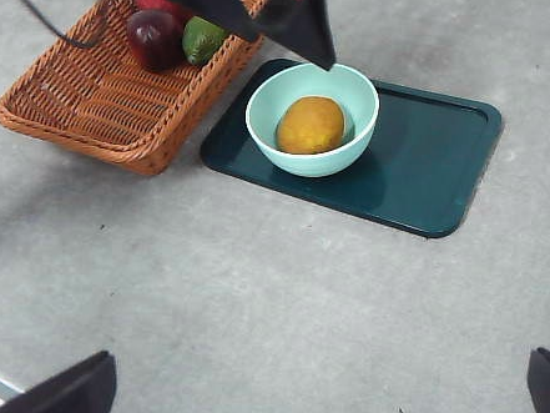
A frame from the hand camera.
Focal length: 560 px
Should you shift left or right to be lined up with the orange fruit located at 309,126? -> left
how far in front of the tool tip is the orange fruit located at 309,126, along the approach
Give it in cm. A rough figure will do. Number only. -> 40
